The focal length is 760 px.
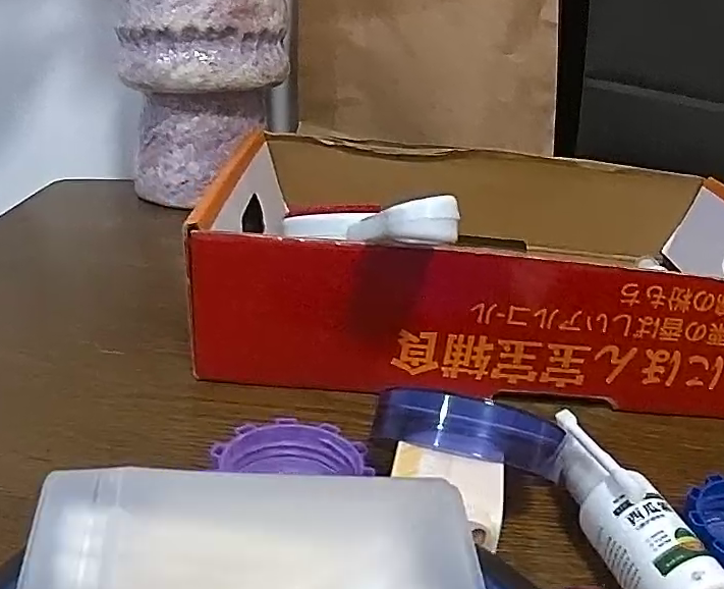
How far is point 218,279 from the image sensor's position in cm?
30.1

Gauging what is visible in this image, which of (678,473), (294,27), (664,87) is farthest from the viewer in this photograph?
(294,27)

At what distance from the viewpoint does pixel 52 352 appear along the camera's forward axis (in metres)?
0.340

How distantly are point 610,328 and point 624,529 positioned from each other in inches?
4.37

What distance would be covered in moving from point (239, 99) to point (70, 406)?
1.032 feet

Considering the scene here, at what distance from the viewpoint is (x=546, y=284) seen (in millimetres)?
301

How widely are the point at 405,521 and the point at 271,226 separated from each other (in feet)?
1.163

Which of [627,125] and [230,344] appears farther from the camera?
[627,125]

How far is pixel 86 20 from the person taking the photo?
2.035 ft

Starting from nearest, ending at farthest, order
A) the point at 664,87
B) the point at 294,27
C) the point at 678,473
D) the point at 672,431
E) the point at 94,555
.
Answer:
the point at 94,555 → the point at 678,473 → the point at 672,431 → the point at 664,87 → the point at 294,27

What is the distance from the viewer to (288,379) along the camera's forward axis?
1.055 feet

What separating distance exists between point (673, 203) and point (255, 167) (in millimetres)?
297

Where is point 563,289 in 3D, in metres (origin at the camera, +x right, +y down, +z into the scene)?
(0.082, -0.003, 0.302)

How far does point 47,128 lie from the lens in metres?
0.658

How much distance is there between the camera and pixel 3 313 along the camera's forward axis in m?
0.377

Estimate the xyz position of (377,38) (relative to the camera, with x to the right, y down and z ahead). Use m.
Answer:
(0.015, -0.196, 0.560)

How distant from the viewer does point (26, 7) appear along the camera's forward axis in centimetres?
61.5

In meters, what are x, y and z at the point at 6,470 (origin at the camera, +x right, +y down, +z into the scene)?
(-0.130, 0.064, 0.252)

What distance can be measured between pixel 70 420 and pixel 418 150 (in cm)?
30.6

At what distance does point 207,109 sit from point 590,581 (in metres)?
0.427

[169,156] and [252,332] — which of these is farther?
[169,156]

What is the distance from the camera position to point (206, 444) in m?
0.281
